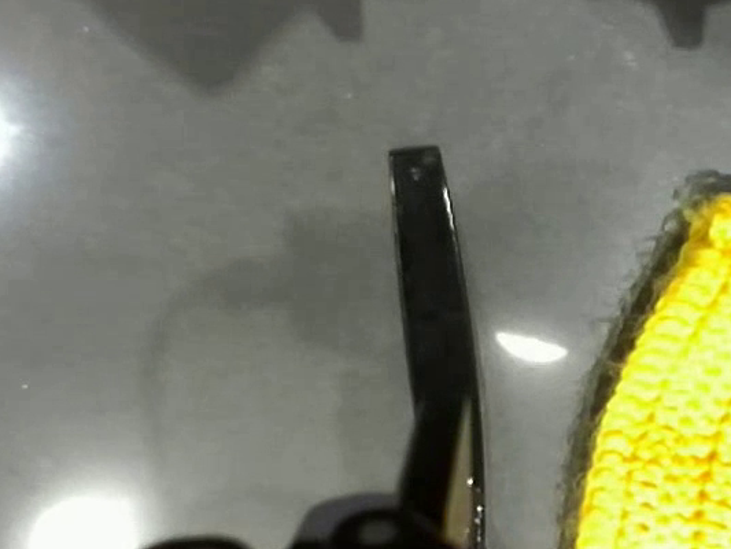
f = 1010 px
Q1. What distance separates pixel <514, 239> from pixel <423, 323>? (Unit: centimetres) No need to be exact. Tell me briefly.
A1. Somewhere around 4 centimetres.

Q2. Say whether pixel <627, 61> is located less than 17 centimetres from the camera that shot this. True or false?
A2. false

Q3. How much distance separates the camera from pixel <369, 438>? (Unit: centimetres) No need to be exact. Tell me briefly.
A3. About 35 centimetres.

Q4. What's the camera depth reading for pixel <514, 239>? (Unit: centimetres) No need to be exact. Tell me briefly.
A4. 32 centimetres, roughly.

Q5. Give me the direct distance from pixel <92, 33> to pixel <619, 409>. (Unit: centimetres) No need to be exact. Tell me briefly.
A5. ~20 centimetres

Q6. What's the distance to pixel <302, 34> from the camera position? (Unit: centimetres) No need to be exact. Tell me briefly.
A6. Depth: 32 centimetres.

